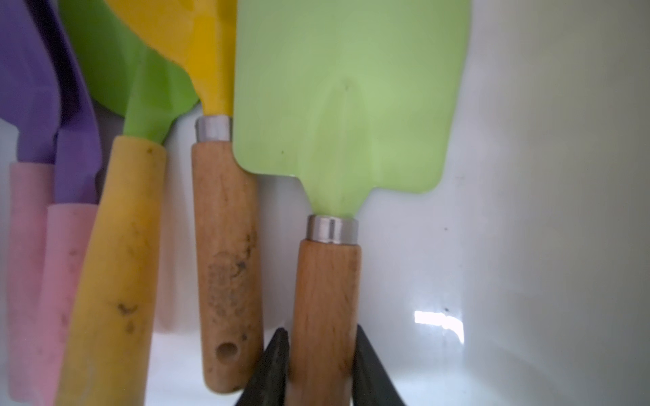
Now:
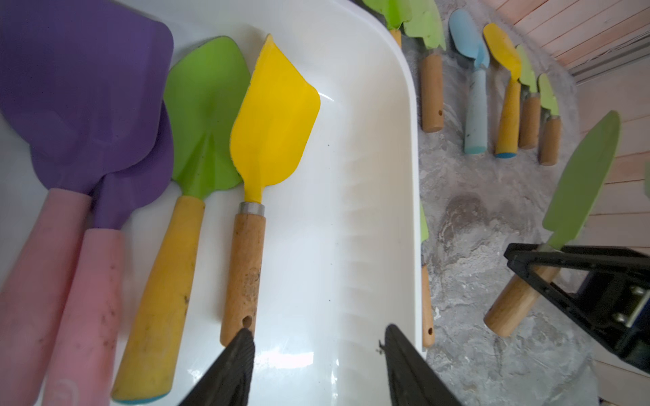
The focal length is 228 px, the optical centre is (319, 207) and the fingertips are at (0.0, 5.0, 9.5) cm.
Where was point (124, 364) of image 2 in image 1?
[57, 395]
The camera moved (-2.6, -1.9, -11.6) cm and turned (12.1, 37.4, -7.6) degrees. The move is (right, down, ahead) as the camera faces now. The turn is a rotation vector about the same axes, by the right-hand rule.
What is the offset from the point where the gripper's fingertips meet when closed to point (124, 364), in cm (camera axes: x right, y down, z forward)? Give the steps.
In image 1: (57, 395)
Lens distortion: small
With the camera's turn undone = (57, 395) rotated by (-12.1, -37.4, 7.6) degrees = (4052, -1550)
Disparity in x = 4052 - 124 = 3928 px
Pixels from centre = 4052 - 319 = 3733 px
Depth = (focal length * move right - pixels from centre * move ahead) / disparity = (228 * (-2.6) - 3733 * (-11.6)) / 3928 = (-592.8 - (-43302.8)) / 3928 = 42710 / 3928 = 10.9 cm
Right of the camera ~ -9.4 cm
Down from the camera ~ 7.0 cm
Offset = (right, down, depth) - fingertips = (-9.4, 7.0, 10.9) - (0.0, 5.0, 9.5) = (-9.4, 2.0, 1.4) cm
Between the fingers? no
